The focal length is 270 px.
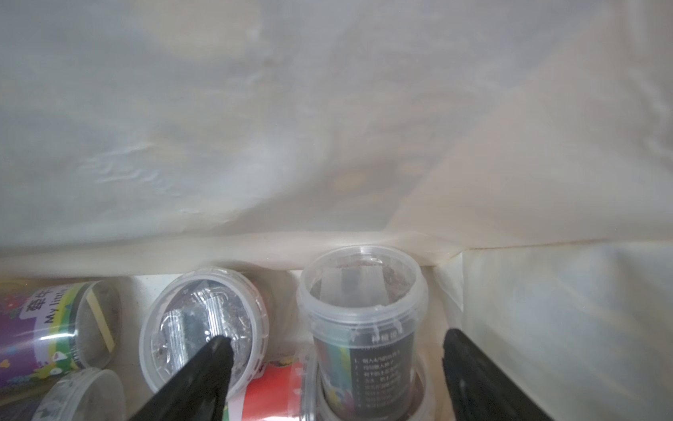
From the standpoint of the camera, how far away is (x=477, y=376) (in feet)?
0.247

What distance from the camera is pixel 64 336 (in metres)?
0.189

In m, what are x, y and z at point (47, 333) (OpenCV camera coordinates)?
(-0.195, 0.077, 0.187)

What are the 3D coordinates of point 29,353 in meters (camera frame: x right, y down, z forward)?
(-0.202, 0.088, 0.183)

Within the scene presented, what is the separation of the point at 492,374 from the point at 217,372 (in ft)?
0.267

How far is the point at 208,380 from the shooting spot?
0.273 feet

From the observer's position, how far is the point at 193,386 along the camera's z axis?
0.248ft

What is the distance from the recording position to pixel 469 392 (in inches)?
3.27

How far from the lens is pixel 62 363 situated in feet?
0.621

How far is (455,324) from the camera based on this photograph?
265mm

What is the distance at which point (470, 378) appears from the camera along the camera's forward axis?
0.263ft

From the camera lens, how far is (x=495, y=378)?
0.072m

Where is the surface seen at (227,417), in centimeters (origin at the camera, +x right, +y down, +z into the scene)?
(-6.7, 11.9, 17.2)
